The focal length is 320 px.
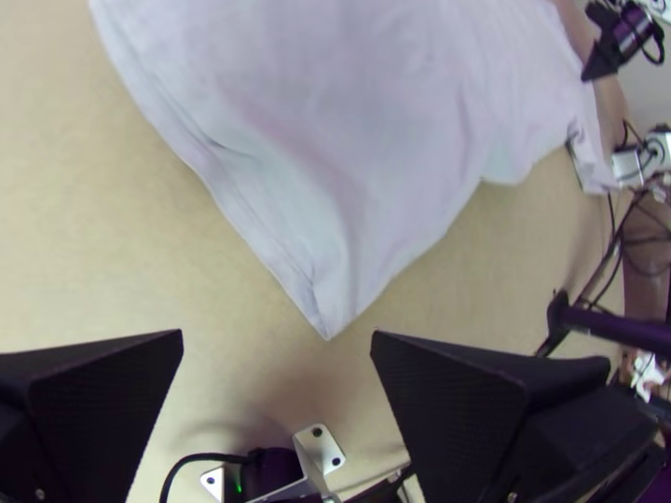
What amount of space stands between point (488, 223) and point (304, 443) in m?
0.249

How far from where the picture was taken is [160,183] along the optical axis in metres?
0.190

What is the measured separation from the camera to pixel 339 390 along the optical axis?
23.6cm

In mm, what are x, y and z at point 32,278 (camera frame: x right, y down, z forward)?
(-221, 20, 158)

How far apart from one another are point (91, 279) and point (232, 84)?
174 mm

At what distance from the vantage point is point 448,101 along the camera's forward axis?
0.849 ft

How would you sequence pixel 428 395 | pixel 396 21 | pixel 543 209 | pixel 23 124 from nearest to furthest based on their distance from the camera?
pixel 428 395
pixel 23 124
pixel 396 21
pixel 543 209

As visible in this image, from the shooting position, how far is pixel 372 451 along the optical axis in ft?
0.817

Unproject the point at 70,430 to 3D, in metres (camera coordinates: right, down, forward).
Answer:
(-0.049, 0.035, 0.038)

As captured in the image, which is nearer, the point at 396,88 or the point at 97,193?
the point at 97,193

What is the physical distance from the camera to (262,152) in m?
0.210

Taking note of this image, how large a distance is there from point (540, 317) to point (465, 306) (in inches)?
5.17

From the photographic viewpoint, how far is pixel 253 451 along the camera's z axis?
213 millimetres

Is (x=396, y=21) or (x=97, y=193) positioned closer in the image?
(x=97, y=193)

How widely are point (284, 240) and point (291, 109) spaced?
3.76 inches

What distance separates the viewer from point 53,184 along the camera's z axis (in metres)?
0.163

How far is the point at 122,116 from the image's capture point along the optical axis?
7.00 inches

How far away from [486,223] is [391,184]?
0.104 metres

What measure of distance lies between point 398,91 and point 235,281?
0.653ft

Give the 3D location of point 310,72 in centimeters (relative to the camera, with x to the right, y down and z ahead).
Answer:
(-1.4, -13.7, 21.8)

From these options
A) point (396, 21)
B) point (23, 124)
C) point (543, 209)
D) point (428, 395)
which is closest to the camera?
point (428, 395)

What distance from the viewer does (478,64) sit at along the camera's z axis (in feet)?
0.896

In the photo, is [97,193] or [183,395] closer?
[97,193]
